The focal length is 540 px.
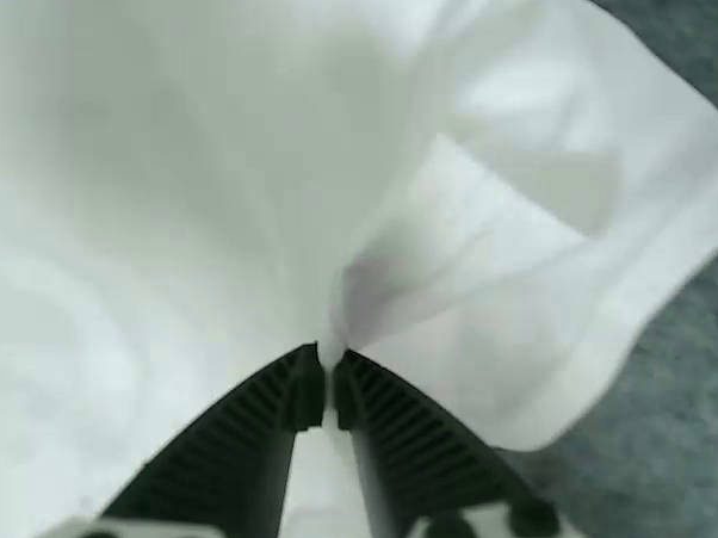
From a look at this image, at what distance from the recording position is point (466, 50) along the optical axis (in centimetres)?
12.6

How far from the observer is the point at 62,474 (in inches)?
7.26

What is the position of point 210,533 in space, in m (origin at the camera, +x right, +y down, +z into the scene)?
(-0.022, 0.039, 0.081)

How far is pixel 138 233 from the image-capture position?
0.506 ft

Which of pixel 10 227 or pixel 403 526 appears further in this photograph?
pixel 10 227

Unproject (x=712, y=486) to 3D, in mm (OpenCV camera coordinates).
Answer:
(114, 70, 178)

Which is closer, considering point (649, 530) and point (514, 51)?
point (514, 51)

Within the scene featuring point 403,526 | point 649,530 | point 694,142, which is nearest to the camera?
point 403,526

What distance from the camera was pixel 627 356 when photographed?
15.7 centimetres

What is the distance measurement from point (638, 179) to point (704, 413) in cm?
7.7

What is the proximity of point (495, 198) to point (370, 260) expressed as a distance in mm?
36

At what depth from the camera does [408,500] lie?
96 mm

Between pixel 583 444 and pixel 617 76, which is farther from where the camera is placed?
pixel 583 444

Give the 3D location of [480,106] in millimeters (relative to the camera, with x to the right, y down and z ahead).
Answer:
(29, -39, 131)

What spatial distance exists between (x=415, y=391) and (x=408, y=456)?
2.2 cm

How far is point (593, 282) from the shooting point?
151 millimetres

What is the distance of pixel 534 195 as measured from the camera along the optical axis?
140mm

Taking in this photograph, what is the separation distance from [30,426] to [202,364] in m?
0.058

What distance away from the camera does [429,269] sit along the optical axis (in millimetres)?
149

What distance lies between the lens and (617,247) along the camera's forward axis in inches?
5.72

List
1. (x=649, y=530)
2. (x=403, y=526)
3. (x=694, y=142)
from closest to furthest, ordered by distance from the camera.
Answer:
(x=403, y=526) → (x=694, y=142) → (x=649, y=530)

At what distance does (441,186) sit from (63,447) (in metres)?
0.149
